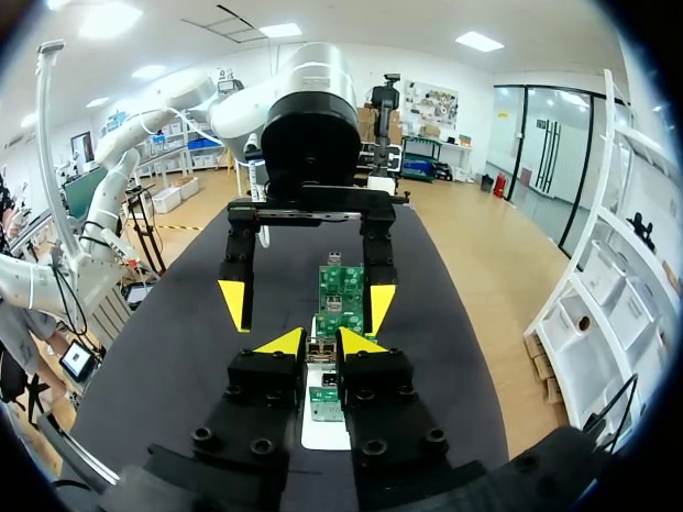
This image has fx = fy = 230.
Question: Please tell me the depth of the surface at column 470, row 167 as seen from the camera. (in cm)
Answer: 402.4 cm.

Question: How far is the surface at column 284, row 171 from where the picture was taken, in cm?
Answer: Looks like 15.5 cm.

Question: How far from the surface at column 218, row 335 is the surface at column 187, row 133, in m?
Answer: Roughly 5.336 m.

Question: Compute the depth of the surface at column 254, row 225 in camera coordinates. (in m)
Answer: 0.160 m, roughly.

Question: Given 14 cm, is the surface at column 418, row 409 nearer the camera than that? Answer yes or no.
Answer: Yes.

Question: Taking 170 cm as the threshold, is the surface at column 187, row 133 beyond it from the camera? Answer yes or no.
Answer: Yes.

